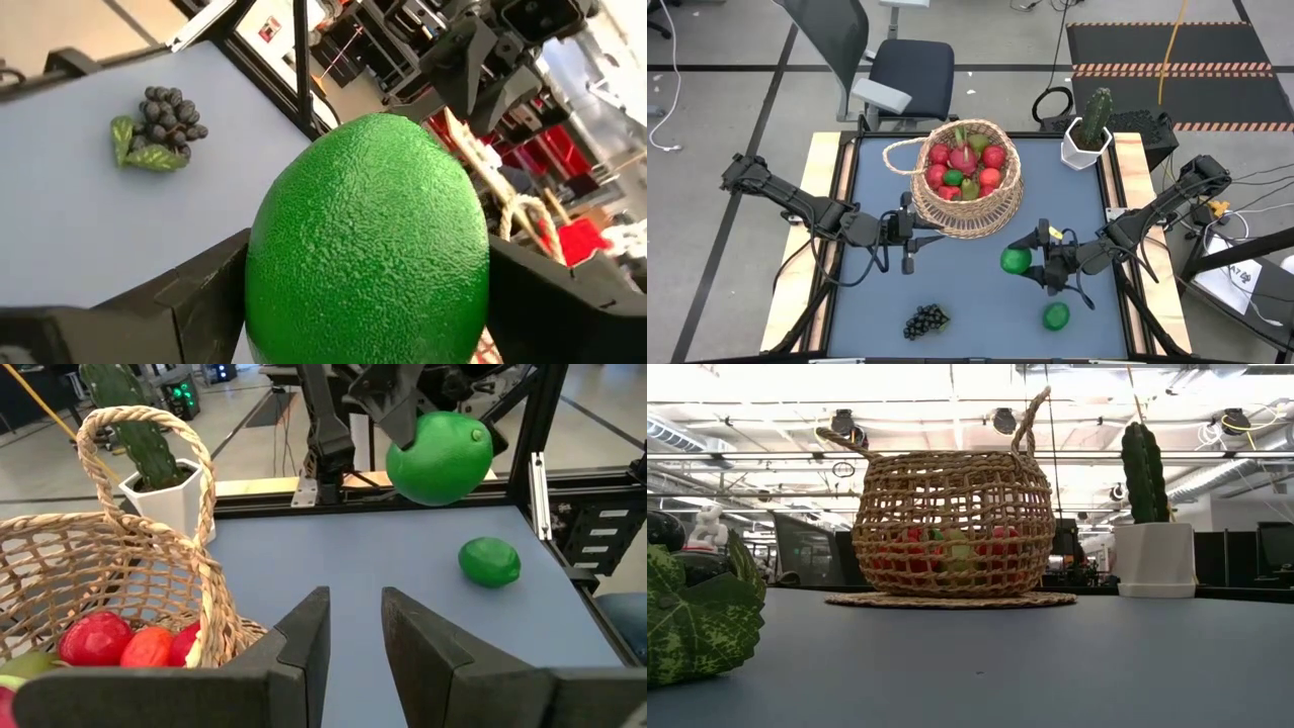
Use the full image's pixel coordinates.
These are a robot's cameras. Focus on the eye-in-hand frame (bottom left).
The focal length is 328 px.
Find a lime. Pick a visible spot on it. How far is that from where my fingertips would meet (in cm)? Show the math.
Where the fingertips would meet: pixel (356, 606), depth ≈ 11.0 cm
Lime: pixel (440, 457), depth ≈ 20.6 cm
Forward = object depth - fingertip depth = 20.6 - 11.0 = 9.6 cm
Right of the fingertips ≈ 6.2 cm
Down from the fingertips ≈ -7.7 cm
Straight-line distance = √(forward² + right² + down²) = √(9.6² + 6.2² + (-7.7)²) = 13.8 cm
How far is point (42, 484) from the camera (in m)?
3.234
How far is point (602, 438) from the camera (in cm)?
264.8
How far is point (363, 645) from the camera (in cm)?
41.8
